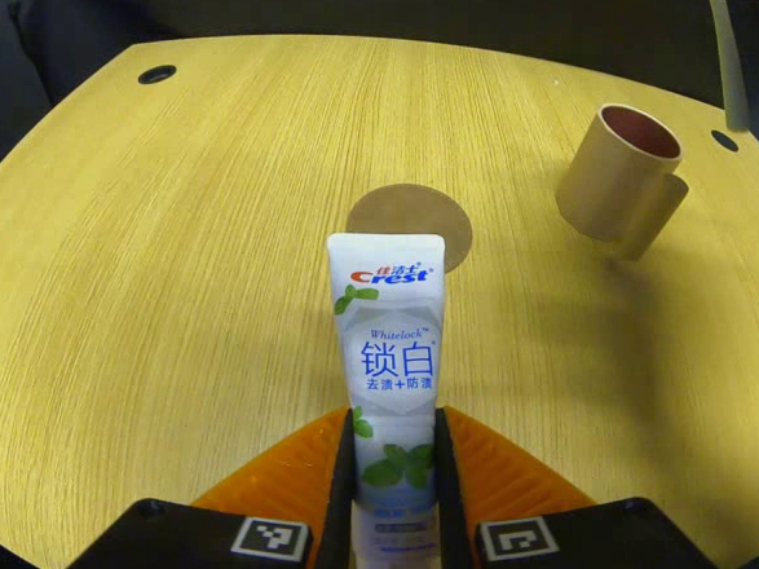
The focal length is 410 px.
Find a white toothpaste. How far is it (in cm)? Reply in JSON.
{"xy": [388, 345], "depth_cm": 12.8}
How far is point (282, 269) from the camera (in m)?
0.256
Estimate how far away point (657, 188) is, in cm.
23.5
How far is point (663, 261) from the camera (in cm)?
29.5
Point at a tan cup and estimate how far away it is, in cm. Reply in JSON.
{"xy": [621, 176], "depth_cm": 25.8}
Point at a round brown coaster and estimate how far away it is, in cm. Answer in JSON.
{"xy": [410, 220], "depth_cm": 29.2}
